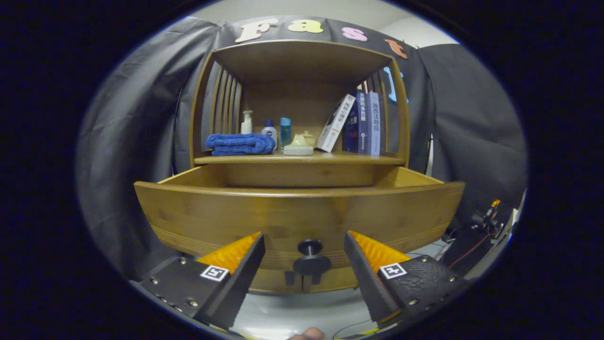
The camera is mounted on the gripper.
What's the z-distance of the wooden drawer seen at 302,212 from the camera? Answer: 147 mm
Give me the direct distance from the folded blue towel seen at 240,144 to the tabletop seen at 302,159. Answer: 163 mm
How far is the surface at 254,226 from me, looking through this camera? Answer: 150 mm
